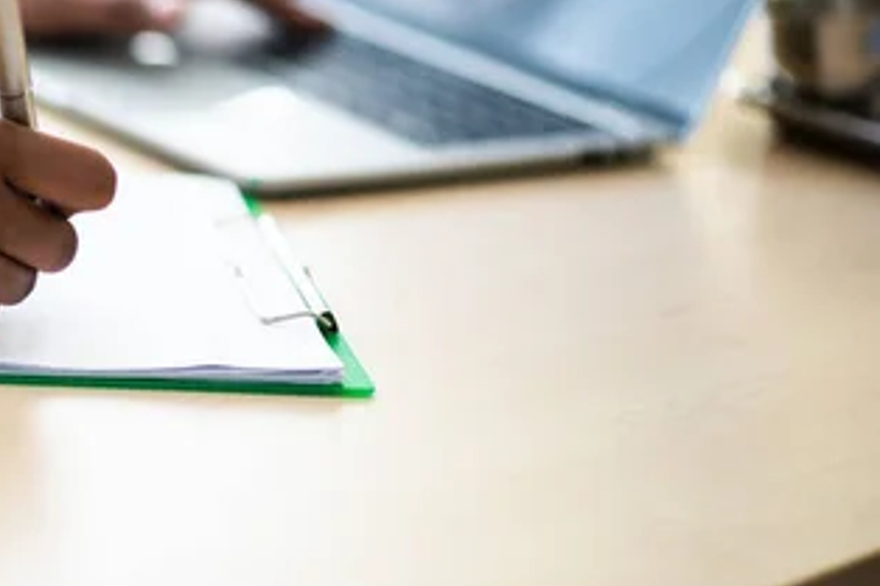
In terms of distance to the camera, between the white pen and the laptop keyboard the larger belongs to the laptop keyboard.
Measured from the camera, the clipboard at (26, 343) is 113 cm away.
